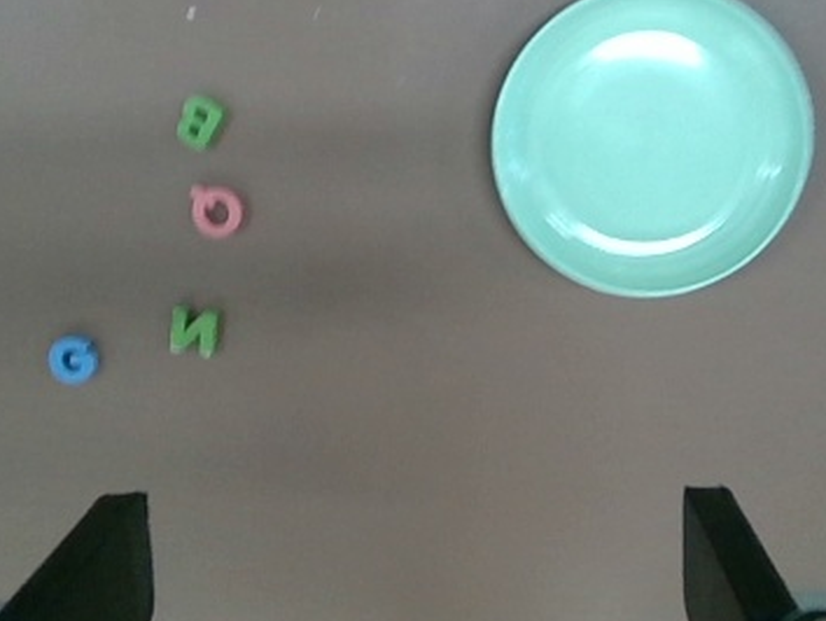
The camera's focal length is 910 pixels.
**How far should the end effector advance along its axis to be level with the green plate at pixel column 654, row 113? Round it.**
About 17 inches.

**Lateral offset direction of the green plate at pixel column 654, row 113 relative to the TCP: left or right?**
Right.

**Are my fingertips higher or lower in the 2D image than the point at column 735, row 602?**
Higher.

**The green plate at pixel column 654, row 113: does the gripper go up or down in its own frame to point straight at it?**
Up.

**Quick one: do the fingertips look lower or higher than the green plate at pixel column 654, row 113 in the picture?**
Lower.

